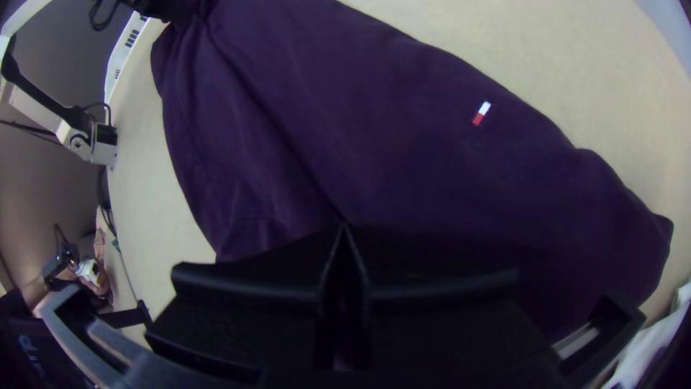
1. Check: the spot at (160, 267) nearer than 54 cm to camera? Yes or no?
yes
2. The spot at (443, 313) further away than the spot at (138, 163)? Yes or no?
no
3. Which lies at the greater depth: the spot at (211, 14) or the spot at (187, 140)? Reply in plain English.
Looks like the spot at (211, 14).
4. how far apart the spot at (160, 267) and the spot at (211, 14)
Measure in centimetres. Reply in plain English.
It's about 31.4 cm.
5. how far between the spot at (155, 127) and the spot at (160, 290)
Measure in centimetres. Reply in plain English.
The distance is about 21.5 cm.
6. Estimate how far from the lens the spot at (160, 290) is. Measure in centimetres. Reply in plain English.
The camera is 22.2 cm from the spot at (160, 290).
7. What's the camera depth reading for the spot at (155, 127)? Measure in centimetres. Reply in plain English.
Around 25.5 cm.
